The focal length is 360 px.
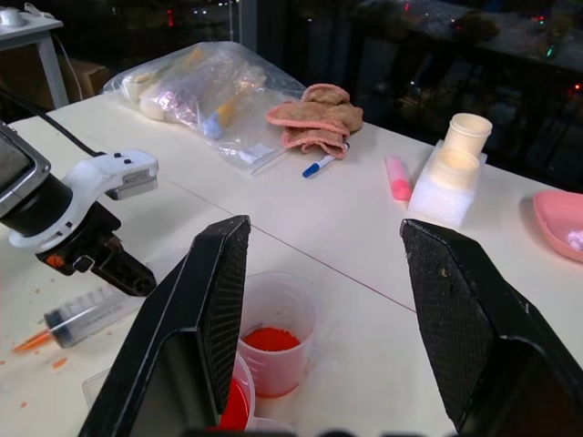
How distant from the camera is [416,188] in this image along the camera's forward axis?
19.90 inches

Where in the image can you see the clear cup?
[278,330]

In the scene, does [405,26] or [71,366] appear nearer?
[71,366]

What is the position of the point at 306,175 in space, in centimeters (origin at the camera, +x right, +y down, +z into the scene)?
(3.0, -6.6, 57.3)

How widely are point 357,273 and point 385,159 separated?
0.282 m

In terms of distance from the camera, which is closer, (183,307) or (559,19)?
(183,307)

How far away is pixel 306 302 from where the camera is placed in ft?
1.092

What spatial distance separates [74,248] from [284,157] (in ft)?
1.323

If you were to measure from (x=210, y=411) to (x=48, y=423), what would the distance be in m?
0.303

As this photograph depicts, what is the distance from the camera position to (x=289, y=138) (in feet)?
2.029

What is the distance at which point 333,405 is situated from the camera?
306mm

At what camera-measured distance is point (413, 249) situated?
0.095 metres

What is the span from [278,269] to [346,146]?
1.014ft

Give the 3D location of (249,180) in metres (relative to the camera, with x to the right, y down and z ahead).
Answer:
(-0.059, -0.056, 0.561)

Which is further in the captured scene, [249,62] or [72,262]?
[249,62]

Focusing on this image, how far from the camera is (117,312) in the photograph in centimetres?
34.4

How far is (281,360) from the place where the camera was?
0.923 ft

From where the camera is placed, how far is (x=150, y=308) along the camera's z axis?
63 millimetres
